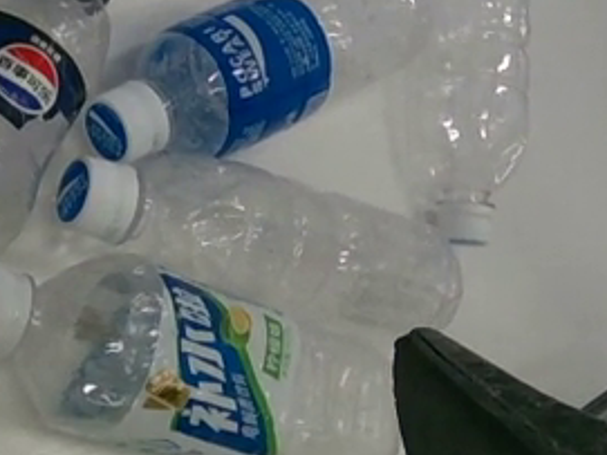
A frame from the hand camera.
Q: Measure the straight-line distance from the spot at (536, 438) to the spot at (75, 240).
a) 6 cm
b) 28 cm
c) 60 cm
d) 13 cm
A: b) 28 cm
Q: How far do you reckon the spot at (458, 97) is from the spot at (276, 453)?
a) 123 cm
b) 13 cm
c) 58 cm
d) 27 cm
A: d) 27 cm
Q: Which object has the greater depth, the spot at (276, 453) or the spot at (536, 438)?
a) the spot at (276, 453)
b) the spot at (536, 438)
A: a) the spot at (276, 453)
Q: From where the camera stands, is the spot at (75, 240) or the spot at (458, 97) closer?
a) the spot at (458, 97)
b) the spot at (75, 240)
A: b) the spot at (75, 240)
Q: I want to know how far the spot at (341, 236) is from the spot at (458, 207).
a) 15 cm
b) 9 cm
c) 28 cm
A: a) 15 cm
